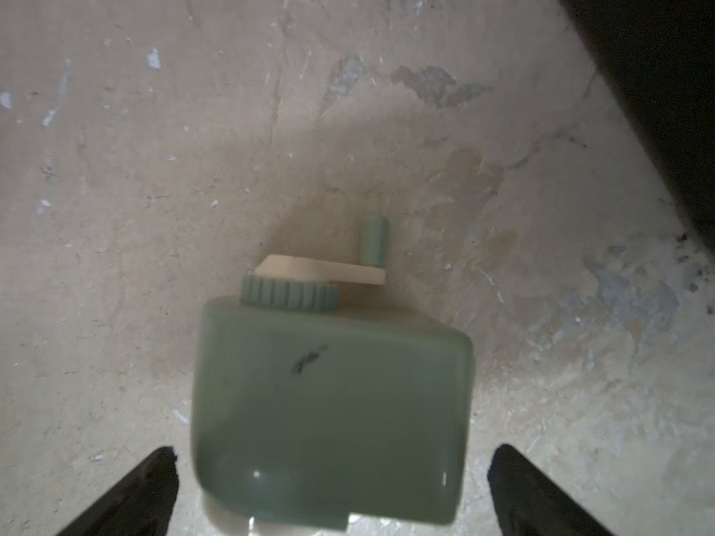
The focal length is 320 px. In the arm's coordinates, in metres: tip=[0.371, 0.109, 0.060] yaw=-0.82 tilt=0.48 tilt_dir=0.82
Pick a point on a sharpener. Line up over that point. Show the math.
Sharpener: at (331, 392)
Where the gripper would land: (333, 465)
Error right in the picture ≈ 0.000 m
Error up in the picture ≈ 0.023 m
Picture right, in the arm's axes = (cos(yaw), sin(yaw)) = (cos(-0.82), sin(-0.82)) = (0.682, -0.731)
Picture up, in the arm's axes = (-sin(yaw), cos(yaw)) = (0.731, 0.682)
Move = error right * picture right + error up * picture up = 0.000 * (0.682, -0.731) + 0.023 * (0.731, 0.682) = (0.017, 0.016) m
Goal = tip + move = (0.371, 0.109) + (0.017, 0.016) = (0.388, 0.125) m
Distance to move = sqrt(0.017^2 + 0.016^2) = 0.023 m
Lined up before the move (within 0.02 m)? 0.023 >= 0.02, so no
